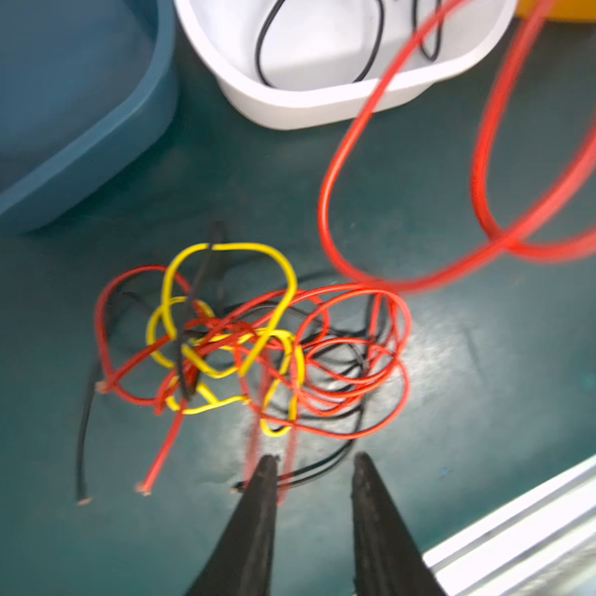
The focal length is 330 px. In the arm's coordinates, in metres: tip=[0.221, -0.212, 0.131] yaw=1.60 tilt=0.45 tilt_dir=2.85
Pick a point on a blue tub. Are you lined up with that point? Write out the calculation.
Blue tub: at (3, 102)
Spot straight below the gripper: (281, 362)
Gap right in the picture ≈ -0.152 m
Gap up in the picture ≈ 0.143 m
Picture right, in the arm's axes = (cos(yaw), sin(yaw)) = (cos(1.60), sin(1.60)) = (-0.029, 1.000)
Picture up, in the arm's axes = (-sin(yaw), cos(yaw)) = (-1.000, -0.029)
Move = gap right · picture right + gap up · picture up = -0.152 · (-0.029, 1.000) + 0.143 · (-1.000, -0.029) = (-0.139, -0.156) m
New position = tip + move = (0.221, -0.212) + (-0.139, -0.156) = (0.082, -0.368) m
Length of the move = √((-0.139)² + (-0.156)²) = 0.209 m
Lined up (within 0.02 m)? 0.209 ≥ 0.02, so no
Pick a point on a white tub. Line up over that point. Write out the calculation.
White tub: at (321, 36)
Spot straight below the gripper: (281, 362)
Gap right in the picture ≈ 0.027 m
Gap up in the picture ≈ 0.192 m
Picture right, in the arm's axes = (cos(yaw), sin(yaw)) = (cos(1.60), sin(1.60)) = (-0.029, 1.000)
Picture up, in the arm's axes = (-sin(yaw), cos(yaw)) = (-1.000, -0.029)
Move = gap right · picture right + gap up · picture up = 0.027 · (-0.029, 1.000) + 0.192 · (-1.000, -0.029) = (-0.193, 0.021) m
New position = tip + move = (0.221, -0.212) + (-0.193, 0.021) = (0.028, -0.191) m
Length of the move = √((-0.193)² + 0.021²) = 0.194 m
Already lined up (within 0.02 m)? 0.194 ≥ 0.02, so no
